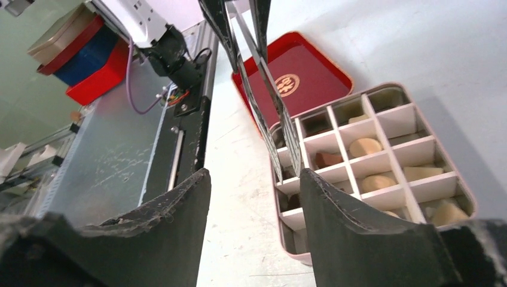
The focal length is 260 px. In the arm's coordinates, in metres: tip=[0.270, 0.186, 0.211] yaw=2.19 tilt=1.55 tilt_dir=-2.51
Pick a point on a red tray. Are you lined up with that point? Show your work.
Red tray: at (312, 82)
Going straight down, the gripper lands at: (332, 257)
Offset right in the picture ≈ 0.020 m (as if seen from straight overhead; perspective puts the point's pixel left of the landing spot)
Offset up in the picture ≈ 0.287 m
Picture right, in the arm's axes = (cos(yaw), sin(yaw)) = (cos(2.19), sin(2.19)) = (-0.580, 0.814)
Picture up, in the arm's axes = (-sin(yaw), cos(yaw)) = (-0.814, -0.580)
Move = offset right × picture right + offset up × picture up = 0.020 × (-0.580, 0.814) + 0.287 × (-0.814, -0.580) = (-0.245, -0.150) m
Target = tip + move = (0.270, 0.186) + (-0.245, -0.150) = (0.025, 0.036) m
Length of the move = √((-0.245)² + (-0.150)²) = 0.287 m
Lined up (within 0.02 m)? 0.287 ≥ 0.02, so no
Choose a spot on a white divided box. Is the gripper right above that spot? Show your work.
White divided box: at (391, 122)
Going straight down, the gripper lands at: (332, 257)
Offset right in the picture ≈ 0.107 m
Offset up in the picture ≈ 0.134 m
Picture right, in the arm's axes = (cos(yaw), sin(yaw)) = (cos(2.19), sin(2.19)) = (-0.580, 0.814)
Picture up, in the arm's axes = (-sin(yaw), cos(yaw)) = (-0.814, -0.580)
Move = offset right × picture right + offset up × picture up = 0.107 × (-0.580, 0.814) + 0.134 × (-0.814, -0.580) = (-0.171, 0.009) m
Target = tip + move = (0.270, 0.186) + (-0.171, 0.009) = (0.099, 0.195) m
Length of the move = √((-0.171)² + 0.009²) = 0.171 m
Lined up (within 0.02 m)? 0.171 ≥ 0.02, so no
